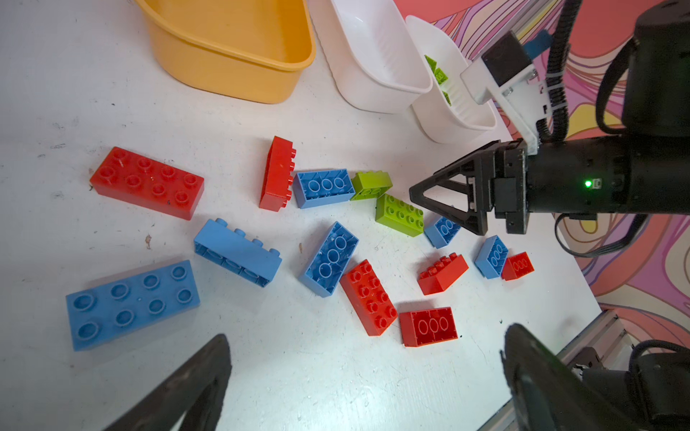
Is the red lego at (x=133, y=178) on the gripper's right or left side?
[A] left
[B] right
[A] left
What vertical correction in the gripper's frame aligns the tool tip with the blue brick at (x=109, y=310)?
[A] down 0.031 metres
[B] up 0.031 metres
[A] down 0.031 metres
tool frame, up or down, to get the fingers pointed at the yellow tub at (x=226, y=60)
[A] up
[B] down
[A] up
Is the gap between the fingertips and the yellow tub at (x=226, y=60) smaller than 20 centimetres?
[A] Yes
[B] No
[B] No
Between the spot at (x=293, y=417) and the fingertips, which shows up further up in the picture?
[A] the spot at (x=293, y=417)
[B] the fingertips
[B] the fingertips
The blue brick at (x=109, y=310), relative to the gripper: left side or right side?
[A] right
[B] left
[B] left
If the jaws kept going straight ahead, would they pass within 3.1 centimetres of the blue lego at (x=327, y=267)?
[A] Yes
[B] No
[B] No
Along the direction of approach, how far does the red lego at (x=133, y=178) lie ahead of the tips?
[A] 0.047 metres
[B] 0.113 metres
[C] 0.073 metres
[B] 0.113 metres
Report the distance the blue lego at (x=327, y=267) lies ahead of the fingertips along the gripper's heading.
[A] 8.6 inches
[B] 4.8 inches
[B] 4.8 inches
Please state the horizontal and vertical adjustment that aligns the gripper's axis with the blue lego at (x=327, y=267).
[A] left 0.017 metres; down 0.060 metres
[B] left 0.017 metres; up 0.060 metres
[A] left 0.017 metres; down 0.060 metres
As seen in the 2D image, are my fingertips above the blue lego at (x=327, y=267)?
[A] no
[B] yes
[A] no
